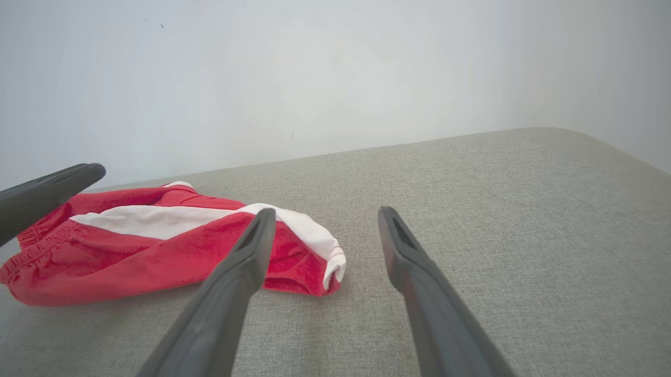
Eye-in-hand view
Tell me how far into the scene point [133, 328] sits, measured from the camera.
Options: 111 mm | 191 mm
191 mm
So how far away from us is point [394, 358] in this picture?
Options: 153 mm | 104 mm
153 mm
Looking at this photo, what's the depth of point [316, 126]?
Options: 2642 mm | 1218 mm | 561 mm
561 mm
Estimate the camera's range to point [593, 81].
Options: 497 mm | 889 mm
497 mm
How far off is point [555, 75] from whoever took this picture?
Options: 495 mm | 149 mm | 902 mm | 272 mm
495 mm
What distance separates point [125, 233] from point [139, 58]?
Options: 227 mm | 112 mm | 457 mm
457 mm
